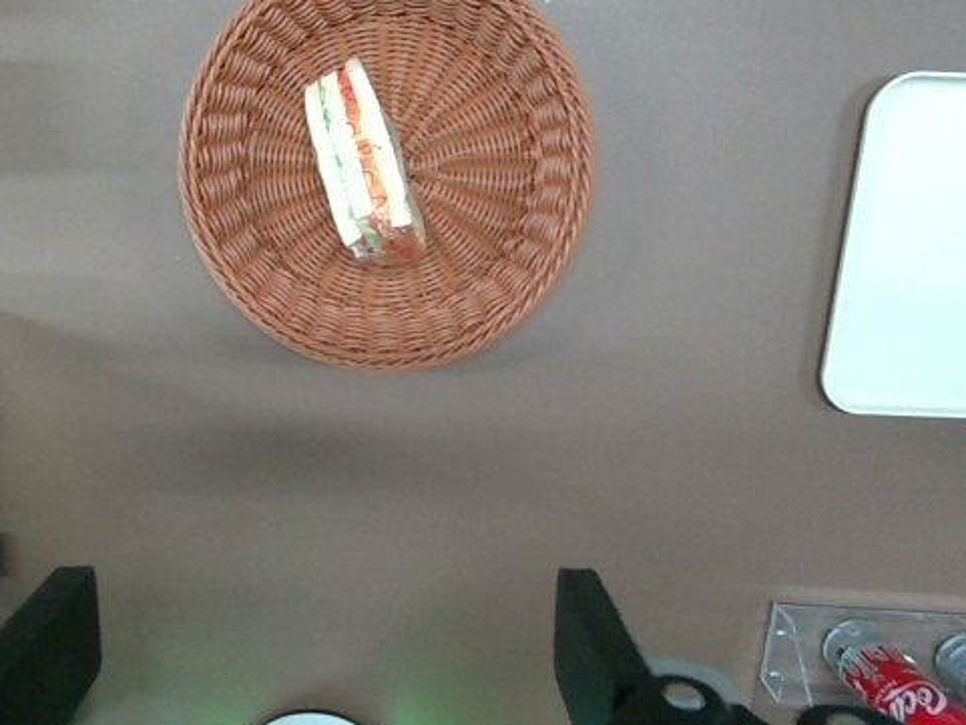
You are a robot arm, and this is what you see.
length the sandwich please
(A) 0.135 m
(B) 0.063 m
(A) 0.135 m
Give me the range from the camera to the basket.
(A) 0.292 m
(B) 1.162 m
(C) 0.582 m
(C) 0.582 m
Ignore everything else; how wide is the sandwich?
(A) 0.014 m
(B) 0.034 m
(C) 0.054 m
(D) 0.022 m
(C) 0.054 m
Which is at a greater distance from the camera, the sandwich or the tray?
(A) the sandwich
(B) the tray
(B) the tray
